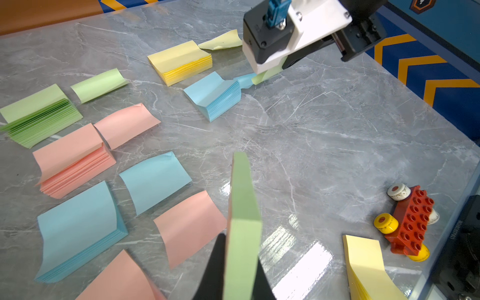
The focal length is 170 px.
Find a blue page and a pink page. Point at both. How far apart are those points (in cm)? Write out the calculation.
Blue page: at (157, 176), depth ≈ 24.0 cm
Pink page: at (190, 224), depth ≈ 22.5 cm
Gap in the image plane ≈ 7.7 cm
Depth gap = 24.0 - 22.5 = 1.5 cm
Total distance = √(gap in the image plane² + depth gap²) = √(7.7² + 1.5²) = 7.8 cm
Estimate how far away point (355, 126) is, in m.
0.34
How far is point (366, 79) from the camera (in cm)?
41.0
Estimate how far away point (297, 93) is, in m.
0.36
